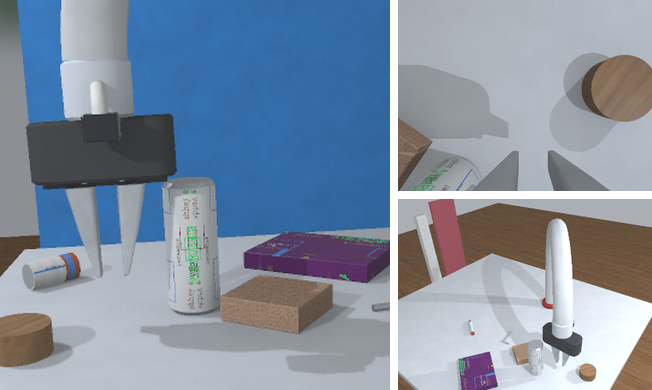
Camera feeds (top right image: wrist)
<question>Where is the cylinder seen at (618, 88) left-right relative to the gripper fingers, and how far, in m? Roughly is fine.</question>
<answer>right: 0.08m</answer>
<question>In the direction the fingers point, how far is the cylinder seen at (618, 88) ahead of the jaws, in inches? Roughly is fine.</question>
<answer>about 1in</answer>
